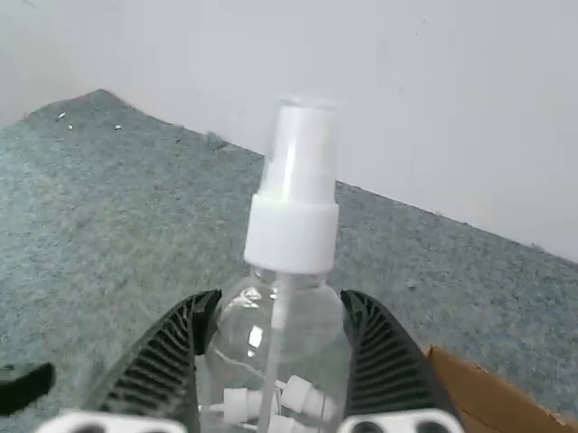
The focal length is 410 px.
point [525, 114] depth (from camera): 44.9 cm
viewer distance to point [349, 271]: 46.0 cm
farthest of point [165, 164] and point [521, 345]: point [165, 164]
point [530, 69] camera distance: 42.4 cm
